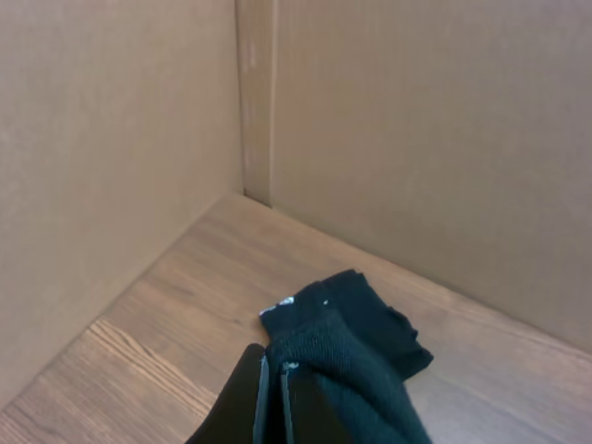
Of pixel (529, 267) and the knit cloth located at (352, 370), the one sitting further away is pixel (529, 267).
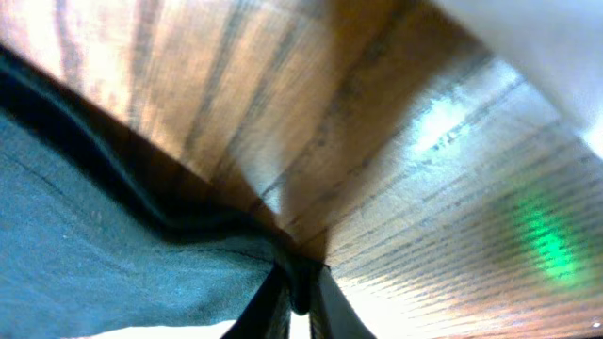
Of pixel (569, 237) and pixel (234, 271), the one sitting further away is pixel (234, 271).
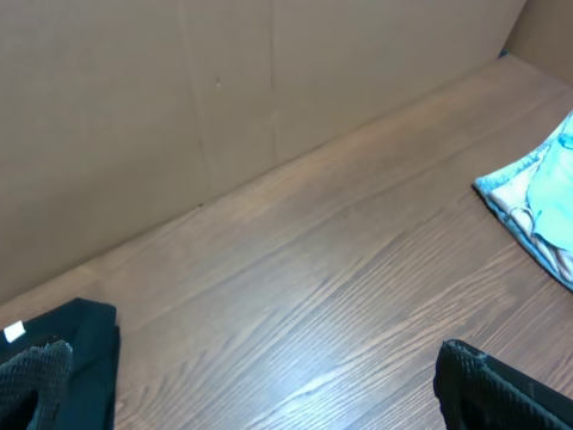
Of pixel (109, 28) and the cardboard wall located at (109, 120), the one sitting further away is the cardboard wall located at (109, 120).
